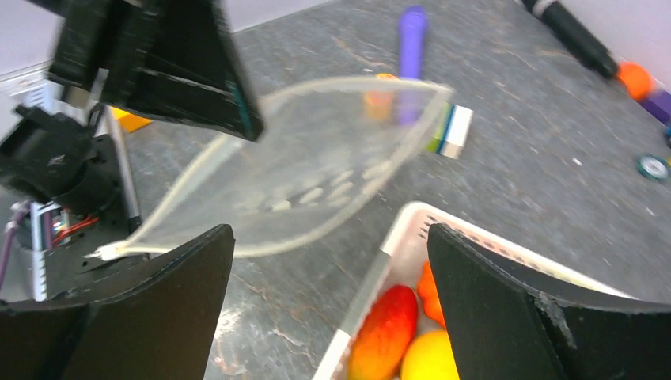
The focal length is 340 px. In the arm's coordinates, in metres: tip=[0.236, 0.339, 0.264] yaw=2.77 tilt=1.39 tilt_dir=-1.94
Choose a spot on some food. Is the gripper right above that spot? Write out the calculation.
Food: pixel (385, 333)
Spot straight below the gripper: (337, 319)
Error right in the picture: about 0.045 m
Error up in the picture: about -0.021 m
Picture right, in the arm's axes = (cos(yaw), sin(yaw)) = (cos(2.77), sin(2.77)) = (-0.932, 0.363)
Picture up, in the arm's axes = (-sin(yaw), cos(yaw)) = (-0.363, -0.932)
Move = error right * picture right + error up * picture up = 0.045 * (-0.932, 0.363) + (-0.021) * (-0.363, -0.932) = (-0.034, 0.036) m
New position = tip + move = (0.236, 0.339) + (-0.034, 0.036) = (0.202, 0.375) m
Distance to move = sqrt((-0.034)^2 + 0.036^2) = 0.050 m
Lined up (within 0.02 m)? 0.050 >= 0.02, so no
